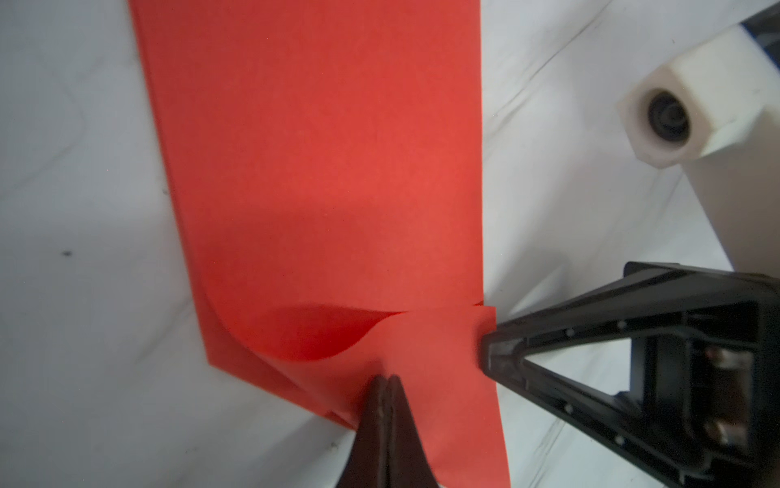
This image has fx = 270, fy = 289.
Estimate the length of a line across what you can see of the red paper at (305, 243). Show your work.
Real span ≈ 10.0 cm
Opposite edges: (185, 251), (481, 233)
Span in the image = sqrt((481 - 185)^2 + (251 - 233)^2) = 297 px
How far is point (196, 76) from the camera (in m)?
0.07
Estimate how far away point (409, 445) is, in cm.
6.5
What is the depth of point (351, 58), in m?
0.08
